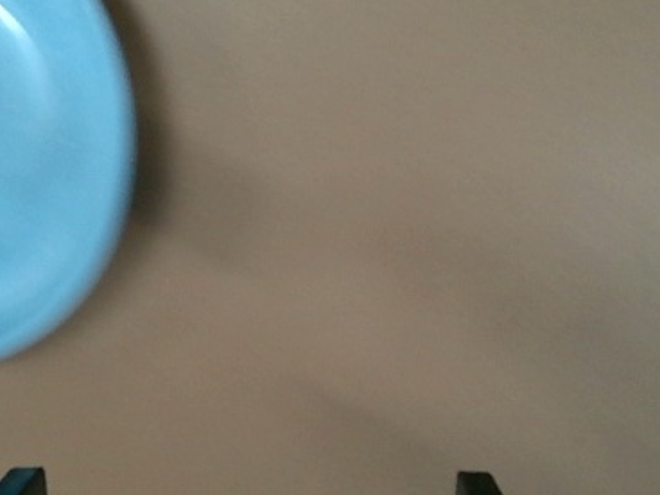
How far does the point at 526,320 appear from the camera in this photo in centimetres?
27.8

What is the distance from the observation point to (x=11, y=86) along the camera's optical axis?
26.6 cm

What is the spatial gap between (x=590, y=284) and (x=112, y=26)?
0.688ft

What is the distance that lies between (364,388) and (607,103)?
144mm

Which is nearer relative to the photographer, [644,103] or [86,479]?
[644,103]

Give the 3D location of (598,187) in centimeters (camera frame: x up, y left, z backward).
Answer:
(2.2, -10.0, -26.5)

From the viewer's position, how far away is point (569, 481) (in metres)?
0.29

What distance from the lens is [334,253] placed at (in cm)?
27.7

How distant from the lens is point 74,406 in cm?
29.9

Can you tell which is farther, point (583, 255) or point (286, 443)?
point (286, 443)

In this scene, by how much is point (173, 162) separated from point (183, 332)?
0.07 meters

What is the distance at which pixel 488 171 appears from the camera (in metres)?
0.27

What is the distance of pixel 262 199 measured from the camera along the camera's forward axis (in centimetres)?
27.4

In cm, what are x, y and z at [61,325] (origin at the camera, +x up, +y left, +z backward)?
(-3.3, 11.5, -29.1)

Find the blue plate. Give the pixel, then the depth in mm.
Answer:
(58, 45), 258 mm

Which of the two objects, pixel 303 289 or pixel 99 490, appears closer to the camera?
pixel 303 289

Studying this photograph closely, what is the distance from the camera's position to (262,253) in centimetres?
27.9
